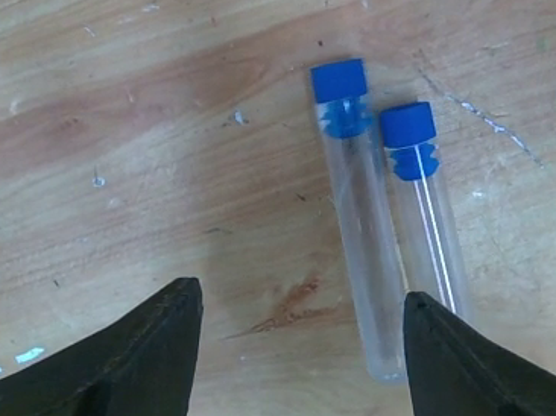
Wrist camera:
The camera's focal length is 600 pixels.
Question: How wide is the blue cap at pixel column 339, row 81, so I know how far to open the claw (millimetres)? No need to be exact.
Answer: Maybe 12 mm.

